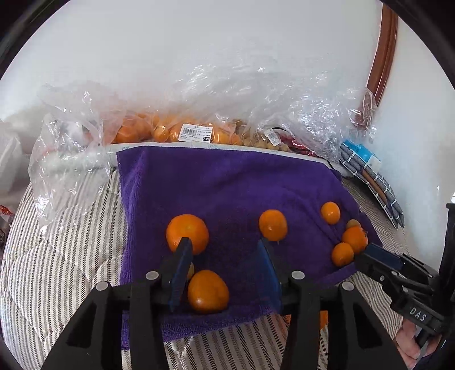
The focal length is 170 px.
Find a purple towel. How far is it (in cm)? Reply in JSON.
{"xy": [226, 188], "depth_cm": 23.6}
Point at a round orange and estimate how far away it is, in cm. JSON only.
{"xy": [272, 221], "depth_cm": 18.3}
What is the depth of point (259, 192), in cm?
24.7
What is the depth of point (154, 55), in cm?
23.7
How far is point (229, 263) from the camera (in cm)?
16.4
